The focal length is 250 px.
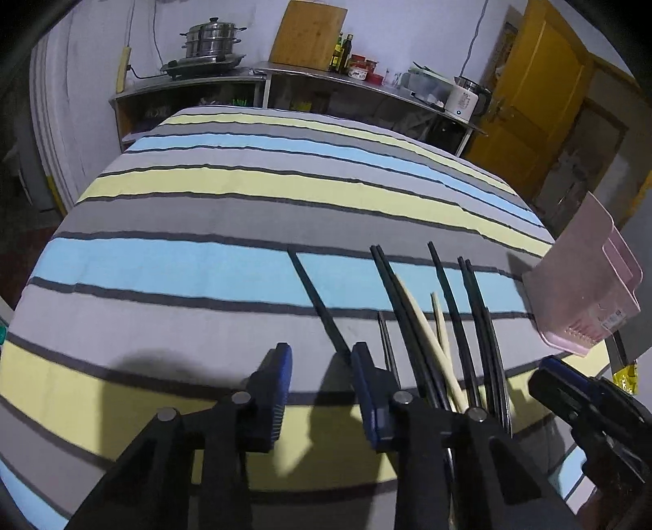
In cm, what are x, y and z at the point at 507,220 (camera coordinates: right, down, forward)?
(29.7, -10.3, 31.2)

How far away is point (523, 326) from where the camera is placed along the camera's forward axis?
179 mm

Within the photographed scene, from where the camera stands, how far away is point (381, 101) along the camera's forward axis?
3.666ft

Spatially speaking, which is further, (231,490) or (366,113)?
(366,113)

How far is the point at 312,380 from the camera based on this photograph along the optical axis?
0.124 m

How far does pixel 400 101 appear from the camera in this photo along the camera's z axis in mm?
1103

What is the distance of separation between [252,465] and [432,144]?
5.769 ft

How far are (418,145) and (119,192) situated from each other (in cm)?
48.7

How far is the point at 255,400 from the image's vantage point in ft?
0.257

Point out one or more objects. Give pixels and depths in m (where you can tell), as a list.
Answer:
- steel counter (326, 77): 0.772 m
- kettle (467, 95): 0.785 m
- striped cloth (244, 203): 0.192 m
- lone black chopstick (313, 294): 0.156 m
- steamer pot (212, 39)
- yellow door (537, 94)

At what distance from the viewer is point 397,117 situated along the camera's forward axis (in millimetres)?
1185

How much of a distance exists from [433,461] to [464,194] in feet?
1.206

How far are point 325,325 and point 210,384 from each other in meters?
0.073

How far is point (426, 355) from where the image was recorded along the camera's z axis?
143 mm

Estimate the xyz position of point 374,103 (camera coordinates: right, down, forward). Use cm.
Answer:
(29.3, -102.8, 113.0)

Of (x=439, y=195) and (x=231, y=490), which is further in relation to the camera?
(x=439, y=195)

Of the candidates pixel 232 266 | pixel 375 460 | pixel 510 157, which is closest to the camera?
pixel 375 460

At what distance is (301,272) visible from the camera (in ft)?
0.537
